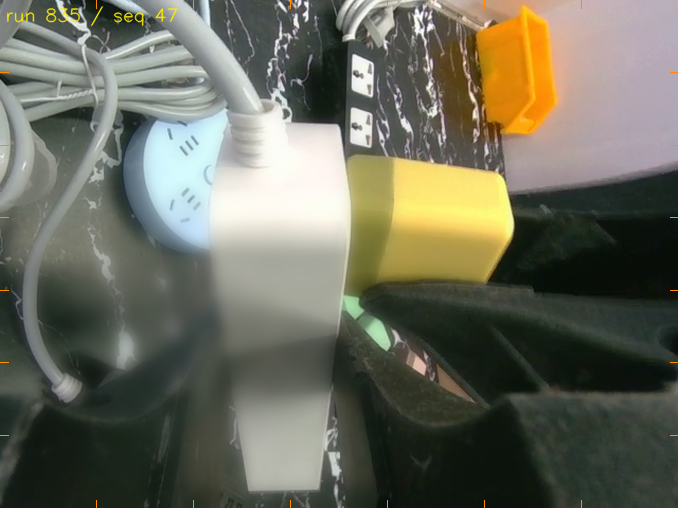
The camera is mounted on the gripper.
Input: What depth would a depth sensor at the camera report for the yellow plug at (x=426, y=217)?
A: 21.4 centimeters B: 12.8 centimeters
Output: B
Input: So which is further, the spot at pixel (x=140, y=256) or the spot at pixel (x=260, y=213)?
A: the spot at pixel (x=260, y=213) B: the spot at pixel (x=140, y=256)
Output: B
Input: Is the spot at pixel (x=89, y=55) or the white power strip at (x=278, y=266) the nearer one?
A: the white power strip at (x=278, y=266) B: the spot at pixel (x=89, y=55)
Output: A
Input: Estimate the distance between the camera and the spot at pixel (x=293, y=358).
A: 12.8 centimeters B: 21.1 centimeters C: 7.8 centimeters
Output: A
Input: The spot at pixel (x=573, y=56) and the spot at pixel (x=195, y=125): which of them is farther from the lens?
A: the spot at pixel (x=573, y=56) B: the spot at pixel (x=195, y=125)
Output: A
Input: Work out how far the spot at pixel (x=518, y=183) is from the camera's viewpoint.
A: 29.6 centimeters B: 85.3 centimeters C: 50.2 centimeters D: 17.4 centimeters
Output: B
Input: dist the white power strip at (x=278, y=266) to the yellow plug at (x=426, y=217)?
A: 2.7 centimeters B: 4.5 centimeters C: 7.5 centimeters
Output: B
